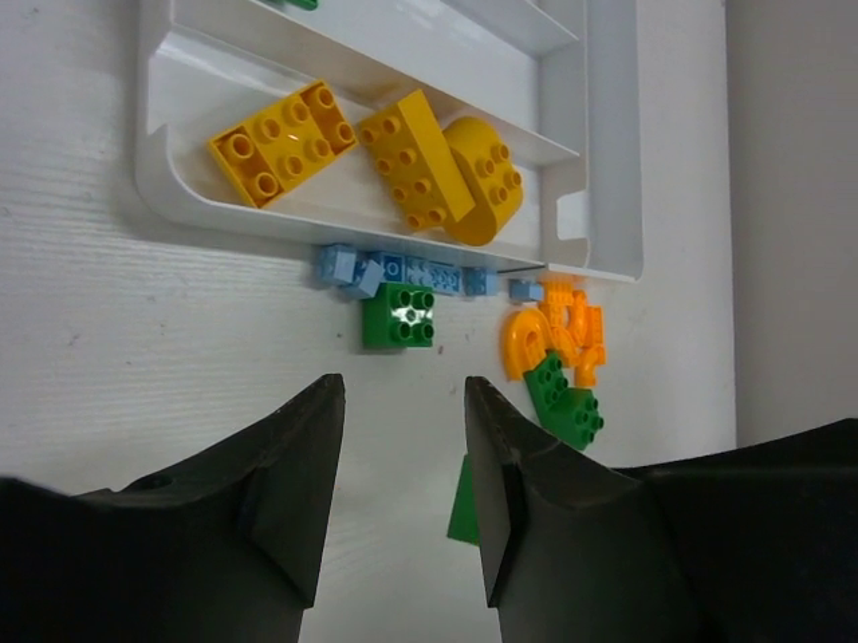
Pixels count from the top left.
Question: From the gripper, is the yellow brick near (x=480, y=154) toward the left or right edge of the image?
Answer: Right

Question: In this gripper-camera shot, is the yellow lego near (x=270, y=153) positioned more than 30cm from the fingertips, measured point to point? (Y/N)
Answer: N

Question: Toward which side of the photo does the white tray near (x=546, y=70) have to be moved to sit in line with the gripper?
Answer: Left

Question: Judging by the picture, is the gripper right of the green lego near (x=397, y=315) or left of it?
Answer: Right

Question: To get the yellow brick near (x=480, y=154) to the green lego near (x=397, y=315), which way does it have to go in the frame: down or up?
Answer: Down

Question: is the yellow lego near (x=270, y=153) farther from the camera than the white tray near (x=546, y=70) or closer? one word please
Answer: Closer

